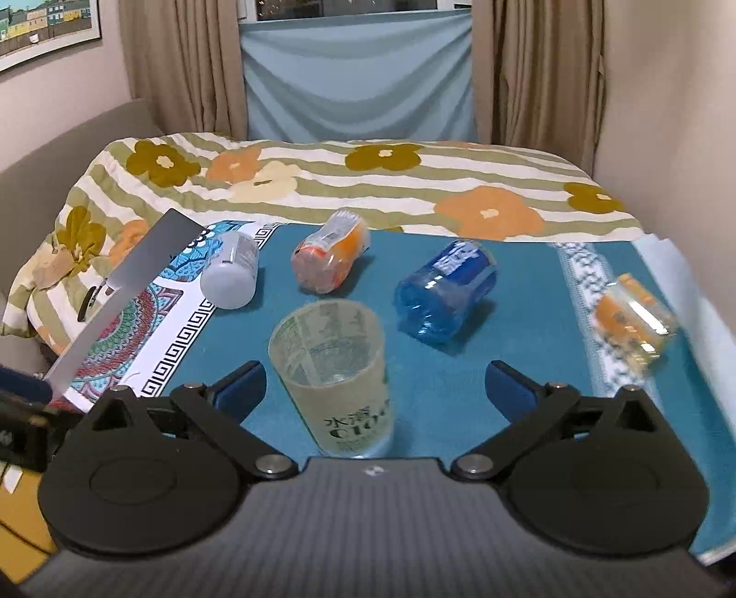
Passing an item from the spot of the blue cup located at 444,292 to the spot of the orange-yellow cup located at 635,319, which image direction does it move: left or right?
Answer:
Right.
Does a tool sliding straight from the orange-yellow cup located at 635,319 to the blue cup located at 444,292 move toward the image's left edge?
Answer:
Yes.
